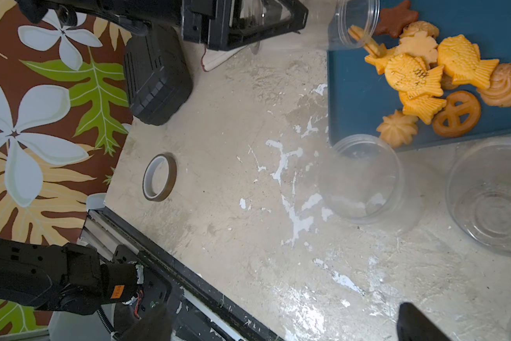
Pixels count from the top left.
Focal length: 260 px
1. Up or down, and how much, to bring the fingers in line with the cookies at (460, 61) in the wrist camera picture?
up: 6.1 cm
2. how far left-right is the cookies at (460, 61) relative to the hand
right: 17.5 cm
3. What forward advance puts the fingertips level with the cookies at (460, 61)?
21.6 cm
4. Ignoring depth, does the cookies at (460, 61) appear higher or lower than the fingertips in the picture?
higher
